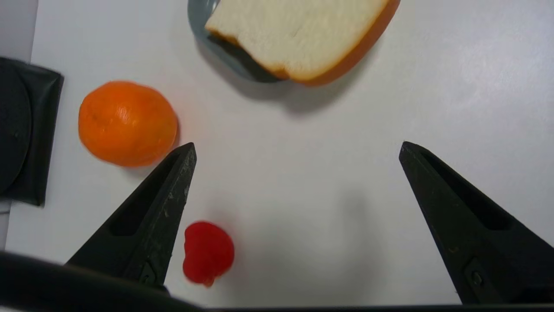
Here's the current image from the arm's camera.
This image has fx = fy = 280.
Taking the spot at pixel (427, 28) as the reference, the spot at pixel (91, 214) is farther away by 11.4cm.
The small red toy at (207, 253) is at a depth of 22.6cm.
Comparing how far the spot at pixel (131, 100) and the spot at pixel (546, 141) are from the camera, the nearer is the spot at pixel (546, 141).
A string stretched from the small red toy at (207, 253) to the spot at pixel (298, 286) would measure 7.8cm.
